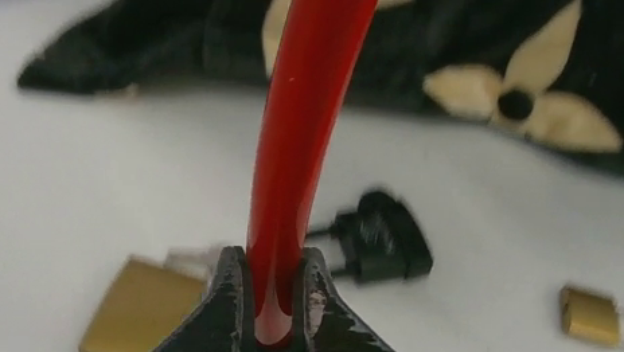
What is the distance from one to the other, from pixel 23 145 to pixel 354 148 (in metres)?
0.253

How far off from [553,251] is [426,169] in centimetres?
10.9

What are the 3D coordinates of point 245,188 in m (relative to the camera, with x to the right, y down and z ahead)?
(-0.049, 0.009, 0.421)

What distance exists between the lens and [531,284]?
0.391 meters

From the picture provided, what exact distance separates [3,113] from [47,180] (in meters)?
0.089

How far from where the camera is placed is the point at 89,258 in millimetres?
359

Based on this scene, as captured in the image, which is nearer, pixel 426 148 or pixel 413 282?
pixel 413 282

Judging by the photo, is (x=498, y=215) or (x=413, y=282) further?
(x=498, y=215)

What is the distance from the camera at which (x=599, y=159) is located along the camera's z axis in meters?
0.470

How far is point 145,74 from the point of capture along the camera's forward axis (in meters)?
0.454

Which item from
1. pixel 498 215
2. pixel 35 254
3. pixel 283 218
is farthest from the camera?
pixel 498 215

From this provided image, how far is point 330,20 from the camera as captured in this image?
3.40 inches

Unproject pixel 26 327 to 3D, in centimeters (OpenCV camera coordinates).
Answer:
(-16.2, 8.6, 31.9)

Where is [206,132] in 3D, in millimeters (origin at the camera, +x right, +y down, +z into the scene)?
(-84, -35, 460)

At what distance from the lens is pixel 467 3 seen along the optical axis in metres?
0.441

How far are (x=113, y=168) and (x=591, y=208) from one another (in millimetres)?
361

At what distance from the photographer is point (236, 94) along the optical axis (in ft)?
1.641

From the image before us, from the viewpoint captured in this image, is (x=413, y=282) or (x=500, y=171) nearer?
(x=413, y=282)

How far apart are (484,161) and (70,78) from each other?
1.133ft

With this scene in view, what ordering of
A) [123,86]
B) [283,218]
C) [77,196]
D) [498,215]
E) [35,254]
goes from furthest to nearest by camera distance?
[123,86] > [498,215] > [77,196] > [35,254] > [283,218]

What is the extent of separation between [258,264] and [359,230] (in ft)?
0.828

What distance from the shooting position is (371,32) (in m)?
0.445

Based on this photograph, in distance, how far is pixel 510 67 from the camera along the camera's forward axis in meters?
0.471
